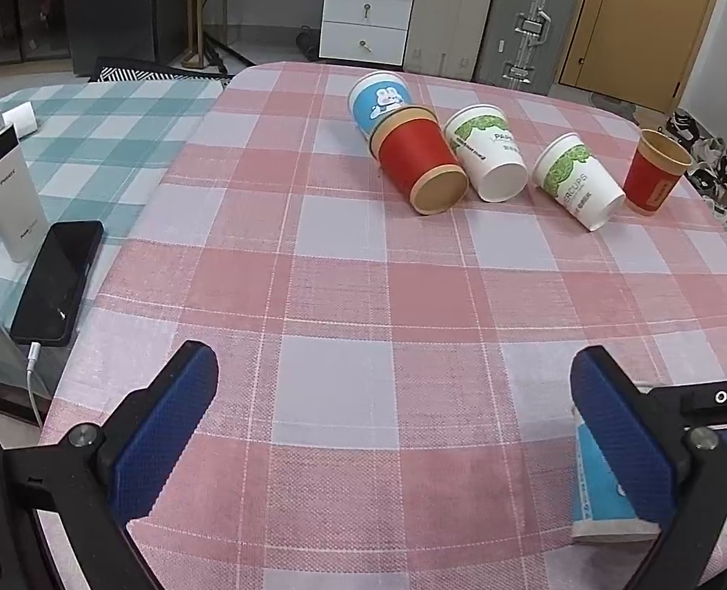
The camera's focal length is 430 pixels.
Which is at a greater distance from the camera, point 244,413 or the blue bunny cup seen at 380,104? The blue bunny cup seen at 380,104.
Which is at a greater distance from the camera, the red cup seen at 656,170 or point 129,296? The red cup seen at 656,170.
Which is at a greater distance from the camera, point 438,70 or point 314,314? Point 438,70.
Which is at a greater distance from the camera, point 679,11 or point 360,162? Point 679,11.
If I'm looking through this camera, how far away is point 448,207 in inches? 14.7 in.
